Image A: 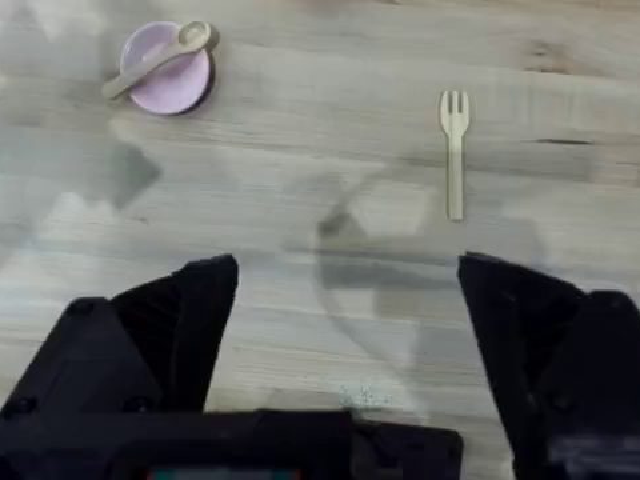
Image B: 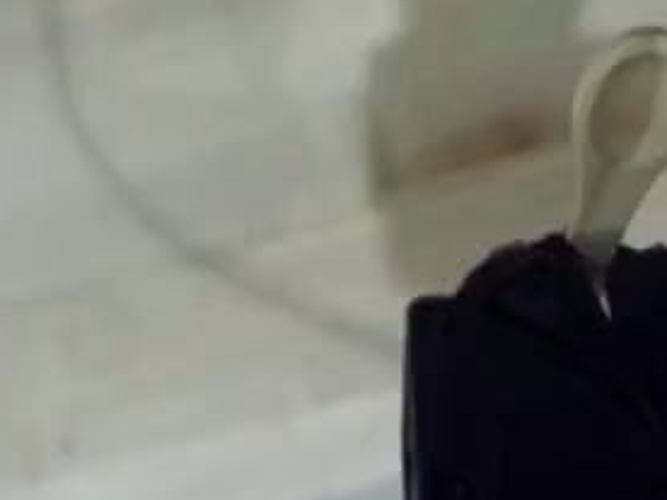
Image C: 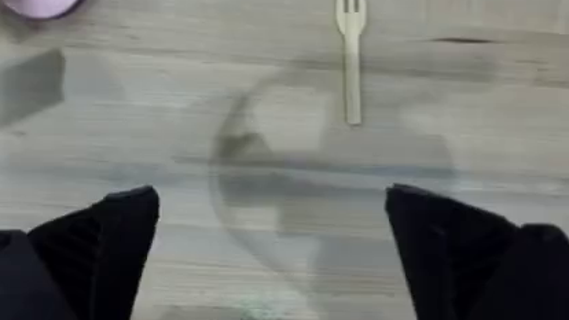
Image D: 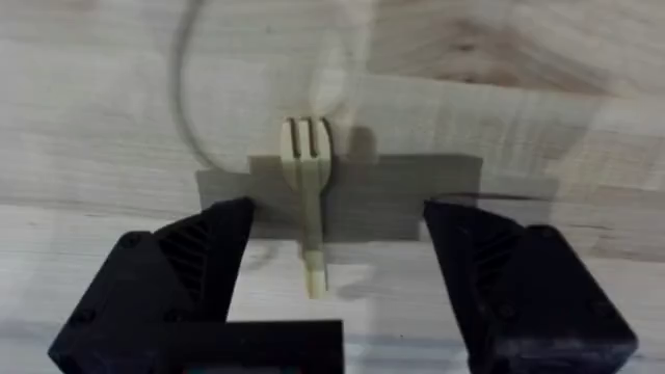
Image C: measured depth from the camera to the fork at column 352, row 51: 17 in.
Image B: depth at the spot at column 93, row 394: 17 in.
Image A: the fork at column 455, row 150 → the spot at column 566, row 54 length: 5 in.
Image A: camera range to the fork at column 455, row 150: 17 in.
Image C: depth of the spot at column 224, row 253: 18 in.
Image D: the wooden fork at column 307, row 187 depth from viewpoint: 8 in.
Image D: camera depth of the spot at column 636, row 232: 8 in.
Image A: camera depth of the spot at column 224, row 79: 17 in.
